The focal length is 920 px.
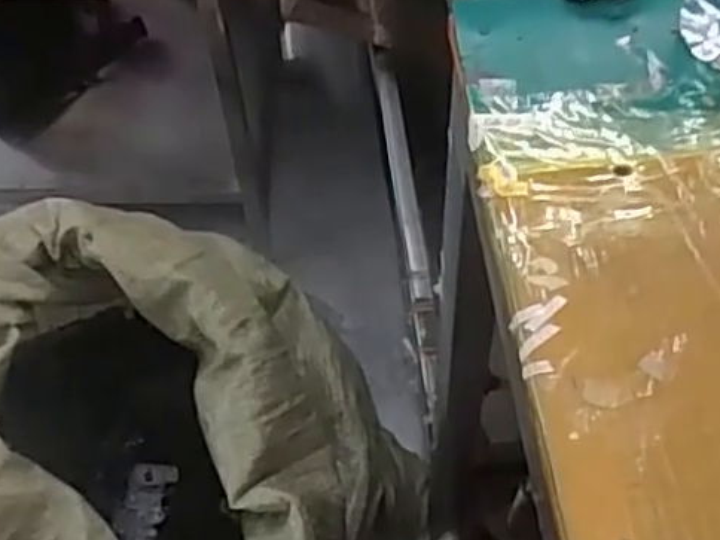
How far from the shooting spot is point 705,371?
0.33m

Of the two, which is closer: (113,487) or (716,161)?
(716,161)

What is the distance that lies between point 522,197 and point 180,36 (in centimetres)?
110.3

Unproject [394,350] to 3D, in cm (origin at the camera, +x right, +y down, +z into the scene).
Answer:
(5.0, 11.2, 125.3)

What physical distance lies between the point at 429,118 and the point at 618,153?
95.4cm

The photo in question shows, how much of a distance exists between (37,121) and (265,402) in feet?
2.61

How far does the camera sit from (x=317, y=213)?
4.626 feet

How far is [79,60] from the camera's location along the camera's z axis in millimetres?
1332

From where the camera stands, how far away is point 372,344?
50.05 inches

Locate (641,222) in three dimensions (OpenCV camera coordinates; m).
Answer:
(0.117, -0.019, 0.373)

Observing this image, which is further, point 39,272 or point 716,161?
point 39,272

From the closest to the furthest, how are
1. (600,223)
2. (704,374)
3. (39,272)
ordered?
1. (704,374)
2. (600,223)
3. (39,272)

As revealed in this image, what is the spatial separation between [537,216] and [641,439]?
0.11 meters

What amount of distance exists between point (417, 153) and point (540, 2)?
36.32 inches

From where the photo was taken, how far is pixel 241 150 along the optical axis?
1525mm

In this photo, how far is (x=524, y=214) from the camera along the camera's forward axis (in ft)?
1.25

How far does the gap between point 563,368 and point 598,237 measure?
64 mm

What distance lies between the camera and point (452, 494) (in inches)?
35.66

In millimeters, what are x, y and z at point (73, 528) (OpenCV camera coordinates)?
(-191, 174, 618)

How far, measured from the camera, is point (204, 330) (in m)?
0.69

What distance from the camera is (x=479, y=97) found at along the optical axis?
0.42m

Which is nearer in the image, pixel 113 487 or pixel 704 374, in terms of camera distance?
pixel 704 374

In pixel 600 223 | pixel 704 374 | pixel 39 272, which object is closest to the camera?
pixel 704 374
